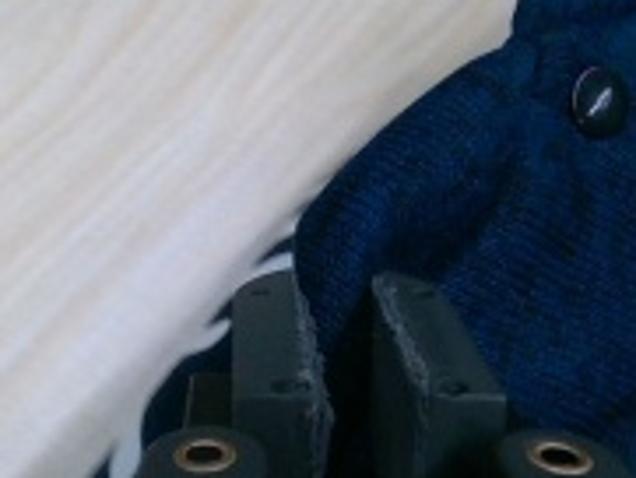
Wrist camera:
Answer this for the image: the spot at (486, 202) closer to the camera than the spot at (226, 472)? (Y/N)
N
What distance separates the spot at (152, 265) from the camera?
22.0 cm
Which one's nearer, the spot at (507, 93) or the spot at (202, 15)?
The spot at (507, 93)
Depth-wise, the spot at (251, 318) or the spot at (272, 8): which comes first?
The spot at (251, 318)
